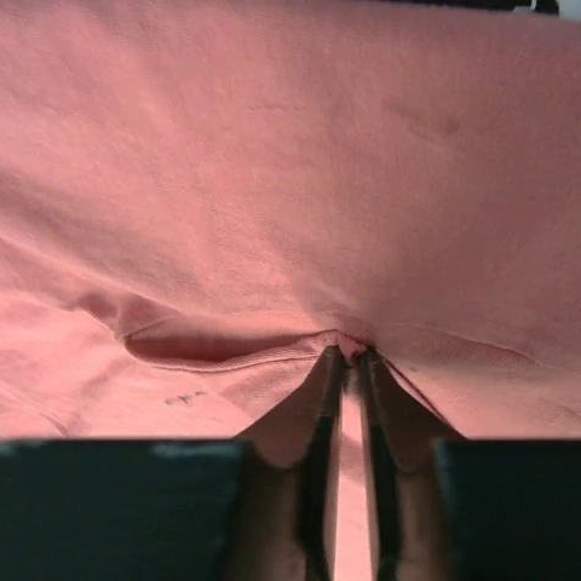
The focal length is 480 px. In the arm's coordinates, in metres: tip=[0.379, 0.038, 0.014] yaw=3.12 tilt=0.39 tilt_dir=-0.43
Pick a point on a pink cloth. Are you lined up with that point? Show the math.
Pink cloth: at (218, 190)
Spot straight below the gripper: (350, 357)
Offset right in the picture ≈ -0.036 m
Offset up in the picture ≈ 0.052 m
Picture right, in the arm's axes = (cos(yaw), sin(yaw)) = (cos(3.12), sin(3.12)) = (-1.000, 0.022)
Picture up, in the arm's axes = (-sin(yaw), cos(yaw)) = (-0.022, -1.000)
Move = offset right × picture right + offset up × picture up = -0.036 × (-1.000, 0.022) + 0.052 × (-0.022, -1.000) = (0.035, -0.053) m
New position = tip + move = (0.379, 0.038) + (0.035, -0.053) = (0.414, -0.015) m
Distance to move = √(0.035² + (-0.053)²) = 0.064 m
Lined up (within 0.02 m)? 0.064 ≥ 0.02, so no
